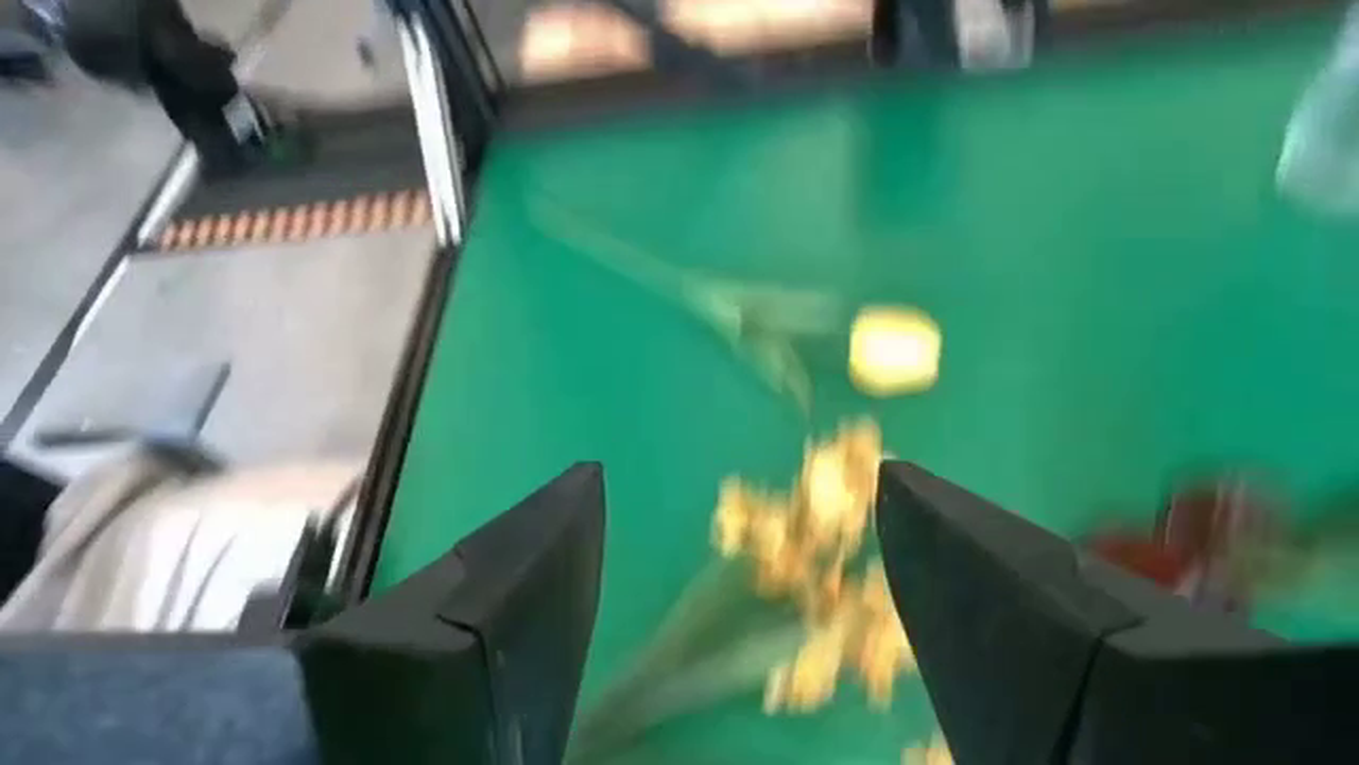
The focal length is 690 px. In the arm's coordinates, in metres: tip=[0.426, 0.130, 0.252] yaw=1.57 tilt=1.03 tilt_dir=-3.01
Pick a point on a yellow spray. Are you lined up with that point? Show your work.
Yellow spray: at (818, 530)
Spot straight below the gripper: (821, 753)
Gap right in the image ≈ 0.011 m
Gap up in the image ≈ 0.086 m
Image right, in the arm's axes = (cos(yaw), sin(yaw)) = (cos(1.57), sin(1.57)) = (0.001, 1.000)
Image up, in the arm's axes = (-sin(yaw), cos(yaw)) = (-1.000, 0.001)
Move = gap right × image right + gap up × image up = 0.011 × (0.001, 1.000) + 0.086 × (-1.000, 0.001) = (-0.086, 0.011) m
New position = tip + move = (0.426, 0.130) + (-0.086, 0.011) = (0.340, 0.141) m
Distance to move = √((-0.086)² + 0.011²) = 0.087 m
Lined up (within 0.02 m)? 0.087 ≥ 0.02, so no
